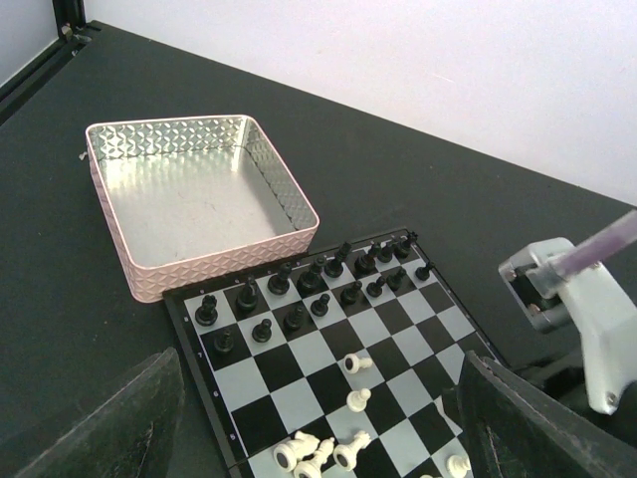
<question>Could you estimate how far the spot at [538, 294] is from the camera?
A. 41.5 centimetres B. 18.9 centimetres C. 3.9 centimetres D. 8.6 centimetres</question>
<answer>B. 18.9 centimetres</answer>
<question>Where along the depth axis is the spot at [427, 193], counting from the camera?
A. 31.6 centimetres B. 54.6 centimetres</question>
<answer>B. 54.6 centimetres</answer>
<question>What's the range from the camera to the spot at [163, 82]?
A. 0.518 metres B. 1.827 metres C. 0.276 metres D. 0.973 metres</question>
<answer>A. 0.518 metres</answer>
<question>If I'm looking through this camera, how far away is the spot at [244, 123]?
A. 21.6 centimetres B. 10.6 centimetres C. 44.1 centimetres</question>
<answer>C. 44.1 centimetres</answer>
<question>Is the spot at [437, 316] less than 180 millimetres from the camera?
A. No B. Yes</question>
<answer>A. No</answer>
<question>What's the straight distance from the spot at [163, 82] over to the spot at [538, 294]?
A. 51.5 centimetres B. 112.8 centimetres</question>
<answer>A. 51.5 centimetres</answer>
